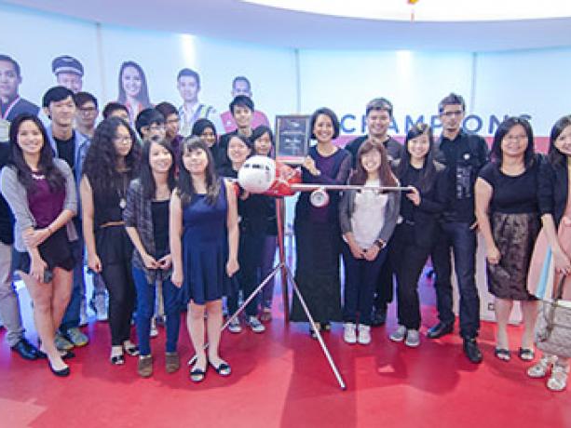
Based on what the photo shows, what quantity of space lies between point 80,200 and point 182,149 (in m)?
0.83

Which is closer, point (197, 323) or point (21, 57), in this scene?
point (197, 323)

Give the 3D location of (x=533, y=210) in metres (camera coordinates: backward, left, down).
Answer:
(-2.57, -1.55, -0.02)

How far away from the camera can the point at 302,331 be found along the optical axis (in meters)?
3.23

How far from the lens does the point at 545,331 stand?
243cm

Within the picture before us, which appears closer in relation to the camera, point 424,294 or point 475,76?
point 424,294

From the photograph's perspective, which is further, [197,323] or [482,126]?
[482,126]

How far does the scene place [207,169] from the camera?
2.38 m

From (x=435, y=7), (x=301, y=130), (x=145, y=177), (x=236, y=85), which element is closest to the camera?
(x=145, y=177)

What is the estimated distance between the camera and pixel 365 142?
271 cm

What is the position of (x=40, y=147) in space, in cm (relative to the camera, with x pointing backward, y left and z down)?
(-237, 148, -40)

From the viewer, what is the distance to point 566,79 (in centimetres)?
614

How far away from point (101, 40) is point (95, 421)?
4.00 m

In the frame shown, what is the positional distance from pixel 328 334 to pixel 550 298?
152cm

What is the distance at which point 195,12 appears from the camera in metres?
4.13

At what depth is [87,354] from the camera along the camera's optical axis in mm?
2869

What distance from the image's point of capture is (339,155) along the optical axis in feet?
9.54

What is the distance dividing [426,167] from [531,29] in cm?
355

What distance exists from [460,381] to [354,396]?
712 mm

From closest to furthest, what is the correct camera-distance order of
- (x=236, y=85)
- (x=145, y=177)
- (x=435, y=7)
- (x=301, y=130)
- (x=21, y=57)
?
(x=145, y=177), (x=301, y=130), (x=21, y=57), (x=435, y=7), (x=236, y=85)

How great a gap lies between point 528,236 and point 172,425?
2.41 metres

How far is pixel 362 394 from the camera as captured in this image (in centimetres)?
242

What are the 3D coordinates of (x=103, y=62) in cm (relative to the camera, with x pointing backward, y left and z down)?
(-454, 209, -174)
